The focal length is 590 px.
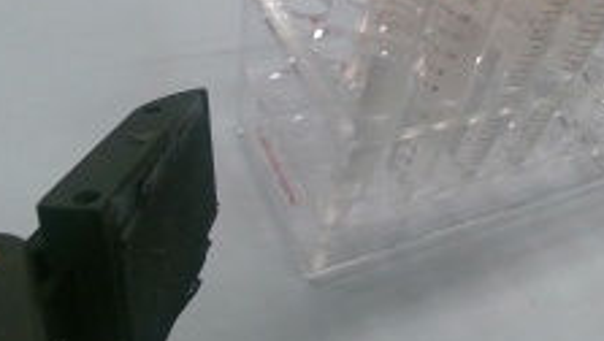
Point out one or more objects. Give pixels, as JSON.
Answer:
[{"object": "rack", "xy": [358, 201]}]

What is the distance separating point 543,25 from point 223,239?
12.8cm

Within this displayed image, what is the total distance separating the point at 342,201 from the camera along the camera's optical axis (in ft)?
0.596

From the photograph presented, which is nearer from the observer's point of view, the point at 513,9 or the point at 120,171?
the point at 120,171

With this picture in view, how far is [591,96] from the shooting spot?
0.624 feet

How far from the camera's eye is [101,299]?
7.0 cm

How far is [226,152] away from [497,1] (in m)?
0.130

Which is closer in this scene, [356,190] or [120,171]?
[120,171]

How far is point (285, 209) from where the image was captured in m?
0.222

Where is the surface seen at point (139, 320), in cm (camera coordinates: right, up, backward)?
(-1.9, -1.7, -7.3)

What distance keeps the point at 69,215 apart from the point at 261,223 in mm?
154

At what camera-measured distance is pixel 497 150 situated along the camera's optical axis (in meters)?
0.204

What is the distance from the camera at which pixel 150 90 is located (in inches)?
10.18

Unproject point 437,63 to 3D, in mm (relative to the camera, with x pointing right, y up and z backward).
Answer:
(38, 30, -162)

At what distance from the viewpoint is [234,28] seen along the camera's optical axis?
293 millimetres

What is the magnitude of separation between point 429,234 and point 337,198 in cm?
6.0

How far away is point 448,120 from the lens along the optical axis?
0.168 meters

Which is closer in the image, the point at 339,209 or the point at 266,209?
the point at 339,209
